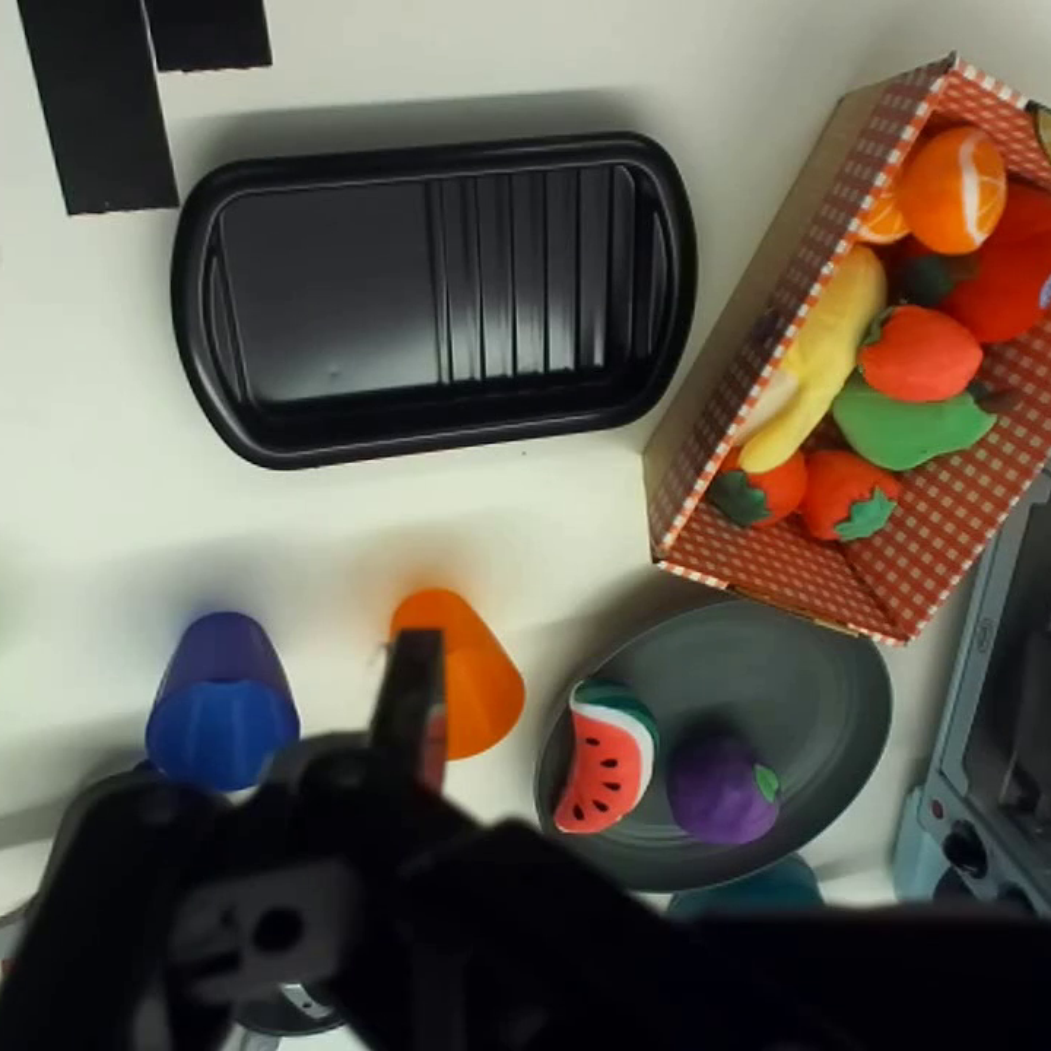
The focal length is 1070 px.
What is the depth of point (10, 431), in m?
0.534
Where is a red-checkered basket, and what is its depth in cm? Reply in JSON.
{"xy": [872, 586], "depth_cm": 63.1}
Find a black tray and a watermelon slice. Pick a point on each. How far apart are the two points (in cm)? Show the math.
Black tray: pixel (437, 294), depth ≈ 54.7 cm
Watermelon slice: pixel (612, 724), depth ≈ 64.3 cm
Gap in the image plane ≈ 25.7 cm
Depth gap = 64.3 - 54.7 = 9.6 cm
Distance = sqrt(gap in the image plane^2 + depth gap^2) = sqrt(25.7^2 + 9.6^2) = 27.4 cm
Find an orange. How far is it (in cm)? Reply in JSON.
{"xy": [949, 191], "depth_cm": 48.9}
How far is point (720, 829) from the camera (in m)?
0.710
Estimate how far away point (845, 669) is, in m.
0.733
